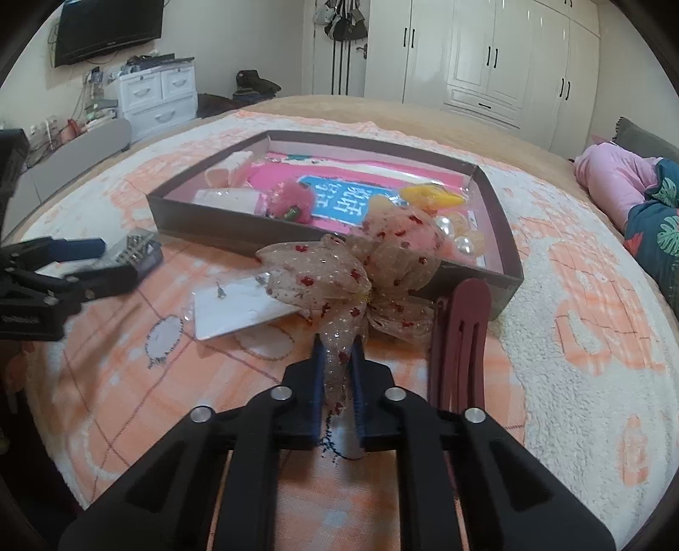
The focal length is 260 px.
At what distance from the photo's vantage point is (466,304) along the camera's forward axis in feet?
0.393

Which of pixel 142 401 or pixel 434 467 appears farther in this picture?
pixel 142 401

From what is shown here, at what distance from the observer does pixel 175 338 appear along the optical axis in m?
0.123

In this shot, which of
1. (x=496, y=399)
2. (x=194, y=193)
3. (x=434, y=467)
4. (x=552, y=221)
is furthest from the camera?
(x=552, y=221)

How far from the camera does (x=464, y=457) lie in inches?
2.12

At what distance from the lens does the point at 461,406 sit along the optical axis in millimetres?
102

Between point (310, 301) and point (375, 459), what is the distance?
74 millimetres

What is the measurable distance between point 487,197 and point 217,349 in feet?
0.881

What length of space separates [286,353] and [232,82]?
8.429 feet

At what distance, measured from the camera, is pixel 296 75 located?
2460mm

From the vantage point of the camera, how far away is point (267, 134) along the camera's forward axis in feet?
1.084

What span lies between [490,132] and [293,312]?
4.131ft

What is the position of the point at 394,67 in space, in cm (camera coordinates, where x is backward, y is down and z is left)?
(-182.9, -200.8, -54.5)

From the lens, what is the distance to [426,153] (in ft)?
0.951

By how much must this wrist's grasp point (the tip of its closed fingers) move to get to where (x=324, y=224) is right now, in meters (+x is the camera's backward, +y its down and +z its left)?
(-0.082, -0.081, 0.011)

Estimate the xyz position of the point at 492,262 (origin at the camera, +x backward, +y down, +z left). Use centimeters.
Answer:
(-17.7, -1.2, -12.1)

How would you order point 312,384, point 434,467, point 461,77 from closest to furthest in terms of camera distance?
point 434,467 < point 312,384 < point 461,77

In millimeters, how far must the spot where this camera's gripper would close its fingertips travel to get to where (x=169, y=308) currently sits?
108

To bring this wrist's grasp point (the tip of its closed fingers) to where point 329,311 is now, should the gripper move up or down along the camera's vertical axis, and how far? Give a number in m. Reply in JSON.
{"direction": "up", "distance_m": 0.022}

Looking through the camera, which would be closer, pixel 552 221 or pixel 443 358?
pixel 443 358

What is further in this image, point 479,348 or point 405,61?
point 405,61

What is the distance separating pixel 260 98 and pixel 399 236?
2.371 meters

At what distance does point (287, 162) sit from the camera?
319mm

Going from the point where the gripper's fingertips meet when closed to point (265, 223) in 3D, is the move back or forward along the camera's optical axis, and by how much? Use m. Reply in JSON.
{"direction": "forward", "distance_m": 0.023}

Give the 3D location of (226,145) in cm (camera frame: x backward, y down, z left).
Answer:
(-38.8, -23.6, 19.5)

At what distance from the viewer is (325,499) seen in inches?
2.89

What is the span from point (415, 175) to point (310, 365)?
0.288 m
